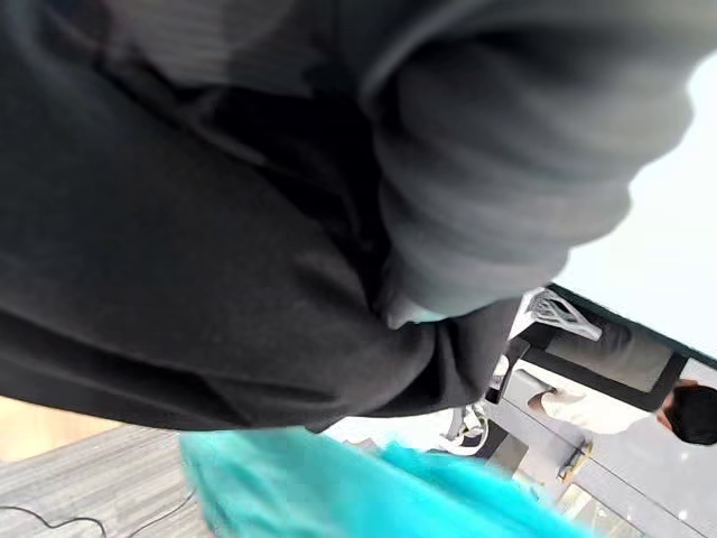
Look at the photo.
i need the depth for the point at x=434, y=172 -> 6.2 cm.
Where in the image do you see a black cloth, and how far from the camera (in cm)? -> x=224, y=280, 7.3 cm
